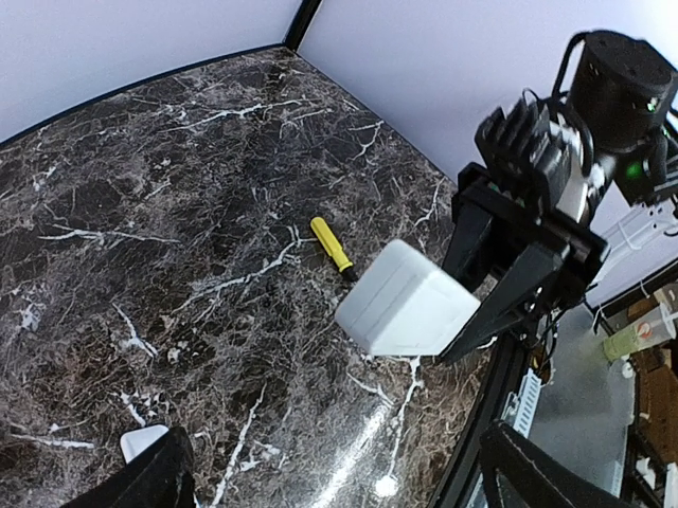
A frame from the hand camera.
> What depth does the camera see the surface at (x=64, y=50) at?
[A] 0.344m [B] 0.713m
A
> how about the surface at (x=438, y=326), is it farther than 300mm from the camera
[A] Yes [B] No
B
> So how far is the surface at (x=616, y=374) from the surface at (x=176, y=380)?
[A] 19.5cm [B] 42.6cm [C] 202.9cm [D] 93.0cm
D
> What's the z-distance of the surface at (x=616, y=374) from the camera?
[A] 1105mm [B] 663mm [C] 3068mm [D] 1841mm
B
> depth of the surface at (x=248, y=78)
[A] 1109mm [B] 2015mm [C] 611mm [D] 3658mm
C
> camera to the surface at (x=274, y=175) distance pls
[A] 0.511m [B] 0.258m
A
